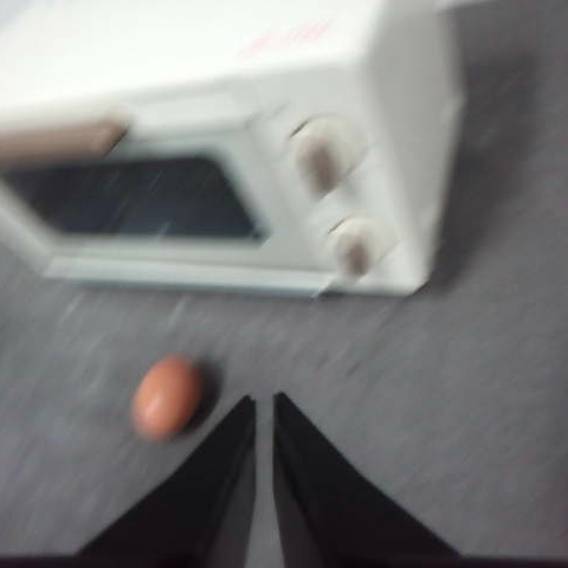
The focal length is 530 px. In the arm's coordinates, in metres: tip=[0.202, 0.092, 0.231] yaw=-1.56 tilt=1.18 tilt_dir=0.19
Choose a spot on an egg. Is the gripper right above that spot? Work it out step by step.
Egg: at (166, 398)
Spot straight below the gripper: below the picture
Error right in the picture ≈ -0.139 m
Error up in the picture ≈ 0.131 m
Picture right, in the arm's axes = (cos(yaw), sin(yaw)) = (cos(-1.56), sin(-1.56)) = (0.011, -1.000)
Picture up, in the arm's axes = (-sin(yaw), cos(yaw)) = (1.000, 0.011)
Move = error right * picture right + error up * picture up = -0.139 * (0.011, -1.000) + 0.131 * (1.000, 0.011) = (0.129, 0.140) m
Target = tip + move = (0.202, 0.092) + (0.129, 0.140) = (0.331, 0.232) m
Distance to move = sqrt(0.129^2 + 0.140^2) = 0.190 m
Lined up (within 0.02 m)? 0.190 >= 0.02, so no
